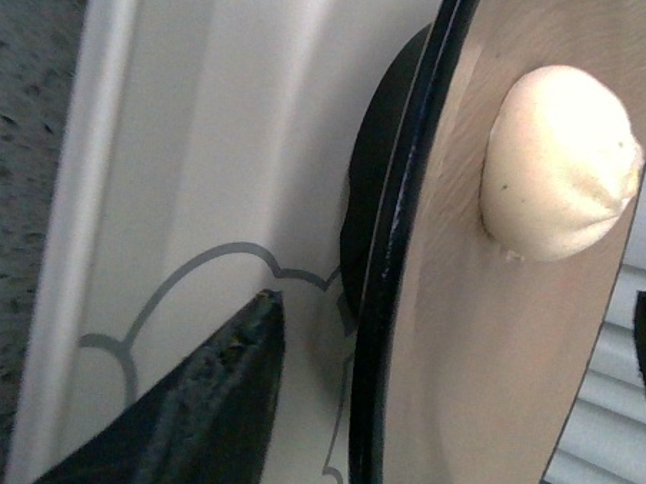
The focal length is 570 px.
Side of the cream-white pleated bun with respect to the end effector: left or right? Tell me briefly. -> Confirmed: right.
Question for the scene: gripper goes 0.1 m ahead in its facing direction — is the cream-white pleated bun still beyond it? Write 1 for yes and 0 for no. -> 0
